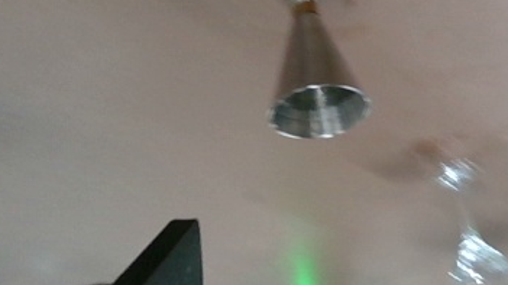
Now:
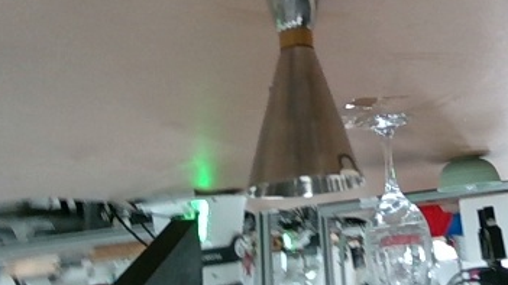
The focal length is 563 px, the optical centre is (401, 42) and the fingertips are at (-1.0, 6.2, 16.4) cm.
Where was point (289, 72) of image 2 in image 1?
[299, 29]
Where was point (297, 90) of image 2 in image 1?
[306, 37]
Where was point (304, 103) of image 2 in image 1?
[313, 44]
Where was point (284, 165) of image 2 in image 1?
[294, 80]
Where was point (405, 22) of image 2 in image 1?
[426, 31]
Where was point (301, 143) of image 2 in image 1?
[306, 65]
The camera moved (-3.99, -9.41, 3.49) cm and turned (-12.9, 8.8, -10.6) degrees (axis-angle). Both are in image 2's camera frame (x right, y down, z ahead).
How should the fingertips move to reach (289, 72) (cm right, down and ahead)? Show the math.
In image 1: (299, 29)
Lens distortion: small
With the camera's turn undone = (299, 29) rotated by (12.9, -8.8, 10.6) degrees = (218, -132)
Disparity in y = -132 − 72 = -204 px
Pixels from centre = -132 − 42 = -174 px
Depth = (focal length × move down − pixels from centre × move ahead) / disparity = (563 × (-9.41) − (-174) × 3.49) / (-204) = (-5297.83 − (-607.26)) / (-204) = -4690.57 / (-204) = 23.0 cm
Right of the camera = (x − centre x) × depth / focal length = (289 − 401) × 23.0 / 563 = -4.6 cm
Down from the camera = (y − centre y) × depth / focal length = (72 − 42) × 23.0 / 563 = 1.2 cm
Offset = (right, down, depth) − fingertips = (-4.6, 1.2, 23.0) − (-1.0, 6.2, 16.4) = (-3.6, -5.0, 6.6) cm
Is that point where the fingertips would close? no
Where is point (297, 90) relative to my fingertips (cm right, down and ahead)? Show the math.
In image 1: (306, 37)
Lens distortion: small
With the camera's turn undone = (306, 37) rotated by (12.9, -8.8, 10.6) degrees = (224, -122)
Disparity in y = -122 − 90 = -212 px
Pixels from centre = -122 − 42 = -164 px
Depth = (focal length × move down − pixels from centre × move ahead) / disparity = (563 × (-9.41) − (-164) × 3.49) / (-212) = (-5297.83 − (-572.36)) / (-212) = -4725.47 / (-212) = 22.3 cm
Right of the camera = (x − centre x) × depth / focal length = (297 − 401) × 22.3 / 563 = -4.1 cm
Down from the camera = (y − centre y) × depth / focal length = (90 − 42) × 22.3 / 563 = 1.9 cm
Offset = (right, down, depth) − fingertips = (-4.1, 1.9, 22.3) − (-1.0, 6.2, 16.4) = (-3.1, -4.3, 5.9) cm
Is that point where the fingertips would close? no
